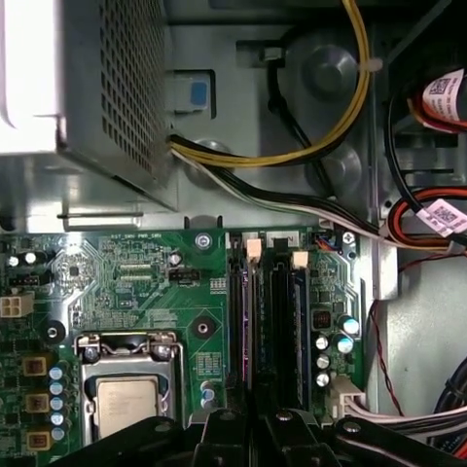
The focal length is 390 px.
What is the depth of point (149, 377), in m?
0.188
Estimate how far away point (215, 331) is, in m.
0.193
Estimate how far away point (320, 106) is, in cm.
20.5
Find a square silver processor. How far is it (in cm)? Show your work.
Location: (126, 399)
Endpoints: (97, 407), (158, 405)
Apparent size = √((158 − 97)² + (407 − 405)²) = 61 px
Physical size ≈ 3.0 cm
Distance from the camera = focal length × physical size / apparent size = 390 × 3.0 / 61 = 19.2 cm
